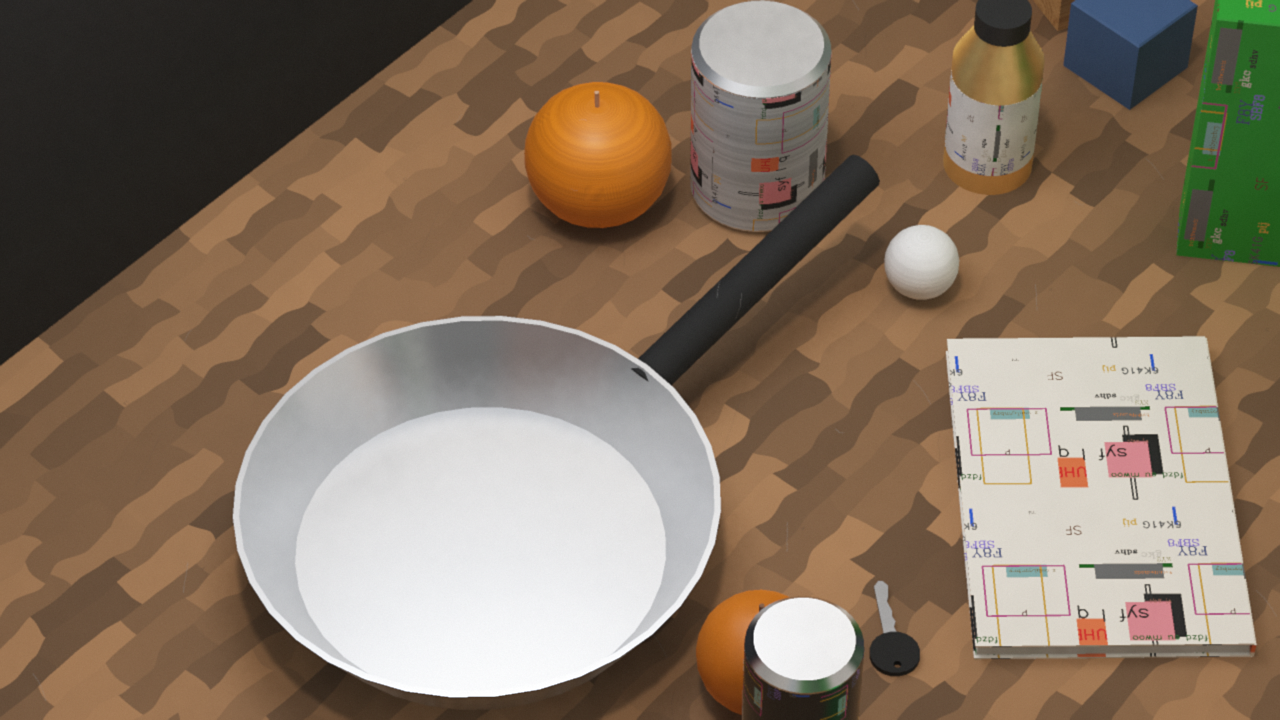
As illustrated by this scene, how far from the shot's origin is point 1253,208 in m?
1.747

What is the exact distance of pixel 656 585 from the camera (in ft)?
5.356

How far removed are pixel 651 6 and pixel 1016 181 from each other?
0.250m

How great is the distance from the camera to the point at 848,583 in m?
1.638

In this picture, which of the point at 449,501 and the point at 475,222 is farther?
the point at 475,222

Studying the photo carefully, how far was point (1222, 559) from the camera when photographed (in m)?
1.633

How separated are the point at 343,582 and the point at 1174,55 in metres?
0.576

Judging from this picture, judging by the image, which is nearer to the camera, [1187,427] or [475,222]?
[1187,427]

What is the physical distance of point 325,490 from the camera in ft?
5.490

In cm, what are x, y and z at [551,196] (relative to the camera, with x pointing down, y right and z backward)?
(-8.8, -4.7, -176.4)

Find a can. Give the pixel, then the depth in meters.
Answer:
[758, 113], 1.723 meters

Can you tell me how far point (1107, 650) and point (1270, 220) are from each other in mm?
282

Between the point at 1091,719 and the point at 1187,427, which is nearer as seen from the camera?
the point at 1091,719

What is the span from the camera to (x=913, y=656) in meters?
1.604

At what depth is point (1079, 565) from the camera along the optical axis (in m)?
1.631

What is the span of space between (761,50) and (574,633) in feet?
1.097

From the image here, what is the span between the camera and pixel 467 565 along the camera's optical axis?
1.641 metres

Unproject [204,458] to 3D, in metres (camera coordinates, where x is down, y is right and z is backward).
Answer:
(0.051, -0.224, -1.693)

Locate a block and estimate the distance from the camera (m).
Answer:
(1129, 45), 1.825 m
